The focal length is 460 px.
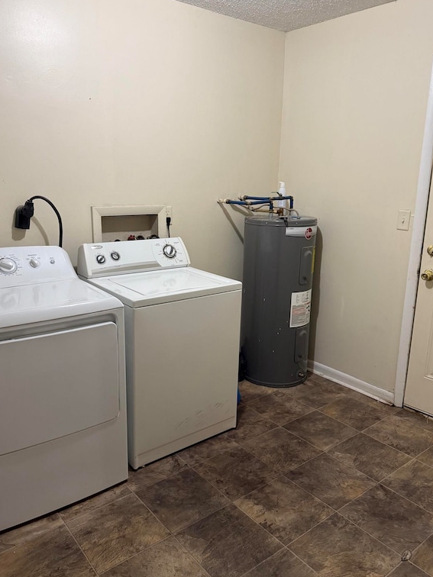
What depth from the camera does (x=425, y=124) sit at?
2.46m

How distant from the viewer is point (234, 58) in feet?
9.48

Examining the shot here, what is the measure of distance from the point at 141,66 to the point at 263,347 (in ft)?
5.93

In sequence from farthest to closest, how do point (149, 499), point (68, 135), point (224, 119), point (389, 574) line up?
point (224, 119) → point (68, 135) → point (149, 499) → point (389, 574)

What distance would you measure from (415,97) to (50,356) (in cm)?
227

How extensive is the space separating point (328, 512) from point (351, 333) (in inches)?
53.0

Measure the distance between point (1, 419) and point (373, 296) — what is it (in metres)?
2.17

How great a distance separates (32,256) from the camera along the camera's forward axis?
7.10 ft

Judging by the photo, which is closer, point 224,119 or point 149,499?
point 149,499

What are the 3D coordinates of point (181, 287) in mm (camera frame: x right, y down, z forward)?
(-170, -5, 2219)

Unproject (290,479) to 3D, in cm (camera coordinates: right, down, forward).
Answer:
(34, 88, 210)

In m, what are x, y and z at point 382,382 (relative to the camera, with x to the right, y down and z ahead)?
(1.04, 0.59, 2.87)

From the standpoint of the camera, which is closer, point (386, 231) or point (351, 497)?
point (351, 497)

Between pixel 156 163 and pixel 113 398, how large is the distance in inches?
55.7

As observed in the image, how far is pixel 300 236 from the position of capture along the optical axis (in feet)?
9.24

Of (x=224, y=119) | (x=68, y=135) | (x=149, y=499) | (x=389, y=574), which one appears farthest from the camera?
(x=224, y=119)

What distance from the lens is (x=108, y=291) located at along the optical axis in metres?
2.15

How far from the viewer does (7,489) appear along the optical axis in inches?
67.7

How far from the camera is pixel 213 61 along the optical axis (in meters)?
2.80

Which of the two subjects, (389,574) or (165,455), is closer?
(389,574)

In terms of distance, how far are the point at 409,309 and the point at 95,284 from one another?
1.77m

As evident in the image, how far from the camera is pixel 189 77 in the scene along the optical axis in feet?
8.91

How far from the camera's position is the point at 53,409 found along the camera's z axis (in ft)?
5.80
